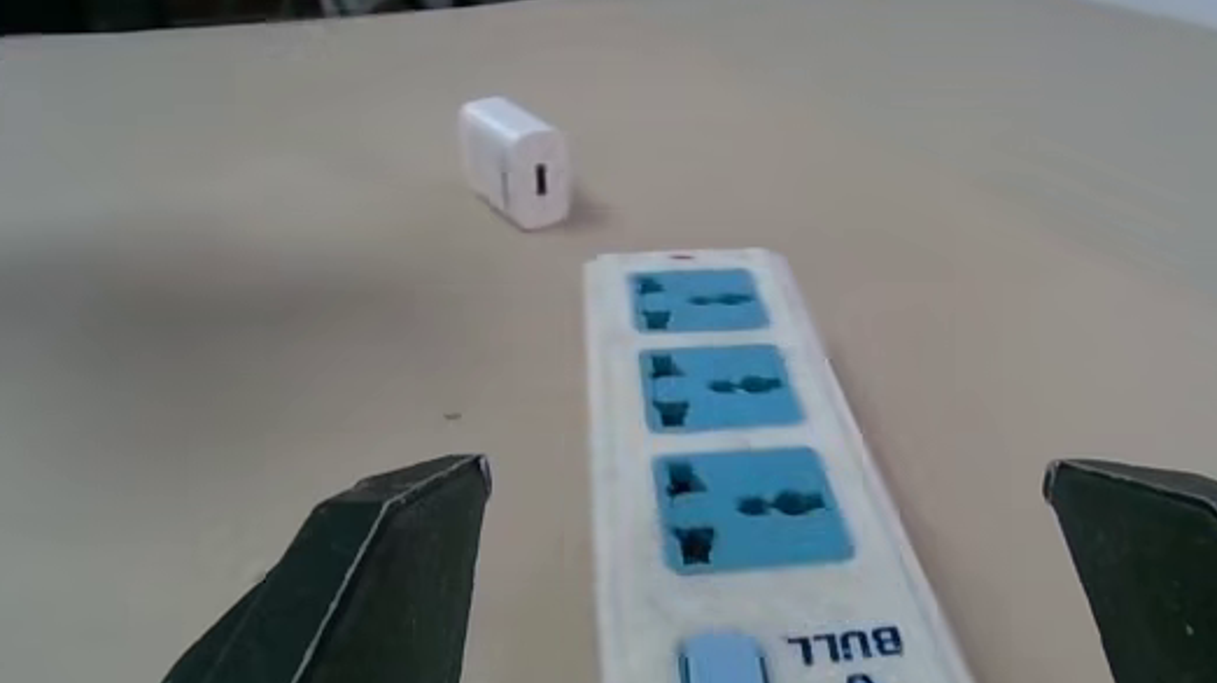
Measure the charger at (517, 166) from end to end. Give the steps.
Physical size ≈ 5.3 cm
Edges: (504, 98), (530, 229)
Apparent size = √((530 − 504)² + (229 − 98)²) = 134 px
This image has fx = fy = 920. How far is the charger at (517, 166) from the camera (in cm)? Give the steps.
Distance = focal length × physical size ÷ apparent size = 920 × 5.3 ÷ 134 = 36.4 cm
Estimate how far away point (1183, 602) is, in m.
0.078
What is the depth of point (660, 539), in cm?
16.7
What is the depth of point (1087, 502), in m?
0.096
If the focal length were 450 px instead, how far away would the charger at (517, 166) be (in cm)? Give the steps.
Distance = focal length × physical size ÷ apparent size = 450 × 5.3 ÷ 134 = 17.8 cm
